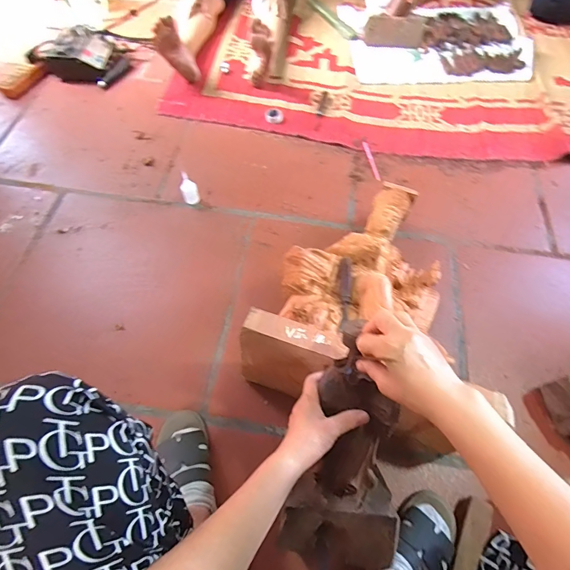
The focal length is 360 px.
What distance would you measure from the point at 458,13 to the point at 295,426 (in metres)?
1.75

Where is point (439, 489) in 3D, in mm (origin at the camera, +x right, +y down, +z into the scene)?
(280, 369, 658)

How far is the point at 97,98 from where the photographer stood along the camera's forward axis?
1168 millimetres

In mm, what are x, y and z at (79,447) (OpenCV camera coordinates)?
(-178, 141, 315)

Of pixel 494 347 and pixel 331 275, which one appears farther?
pixel 494 347

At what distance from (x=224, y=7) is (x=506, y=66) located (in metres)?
1.06

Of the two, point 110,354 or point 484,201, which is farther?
point 484,201

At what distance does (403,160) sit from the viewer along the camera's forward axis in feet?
3.44

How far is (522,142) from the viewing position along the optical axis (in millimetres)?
1104

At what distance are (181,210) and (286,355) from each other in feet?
1.89

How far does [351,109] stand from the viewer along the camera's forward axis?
1168 millimetres

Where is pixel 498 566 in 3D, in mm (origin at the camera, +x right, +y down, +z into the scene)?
(264, 348, 449)

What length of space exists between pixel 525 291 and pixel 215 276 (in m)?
0.73

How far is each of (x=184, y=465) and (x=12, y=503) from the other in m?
0.35

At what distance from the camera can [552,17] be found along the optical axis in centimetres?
142.7

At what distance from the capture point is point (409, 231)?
935 mm

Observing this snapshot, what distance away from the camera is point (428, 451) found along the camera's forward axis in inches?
26.87

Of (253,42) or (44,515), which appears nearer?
(44,515)

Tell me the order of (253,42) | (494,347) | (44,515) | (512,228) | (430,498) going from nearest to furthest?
(44,515) < (430,498) < (494,347) < (512,228) < (253,42)

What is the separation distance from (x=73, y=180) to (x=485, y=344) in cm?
113.7

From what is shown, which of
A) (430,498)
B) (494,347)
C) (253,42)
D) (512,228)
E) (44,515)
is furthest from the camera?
(253,42)

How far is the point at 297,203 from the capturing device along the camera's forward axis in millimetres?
988

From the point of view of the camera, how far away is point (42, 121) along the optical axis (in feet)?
3.68
